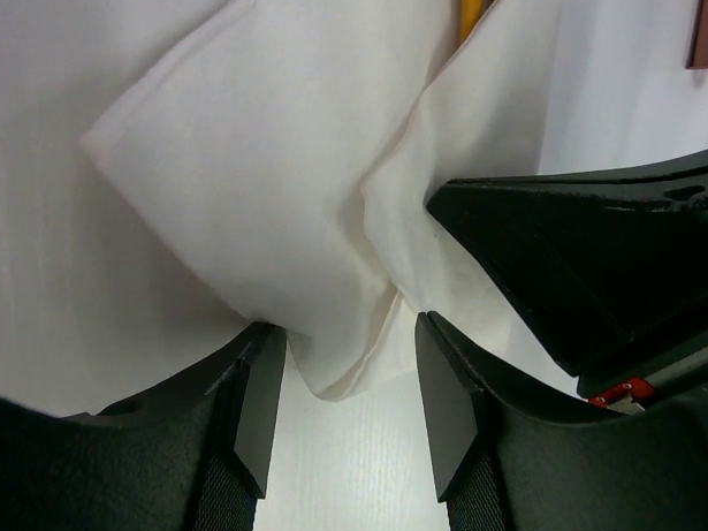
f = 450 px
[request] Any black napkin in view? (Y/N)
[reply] N.
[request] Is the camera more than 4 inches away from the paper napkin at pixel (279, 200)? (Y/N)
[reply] Y.
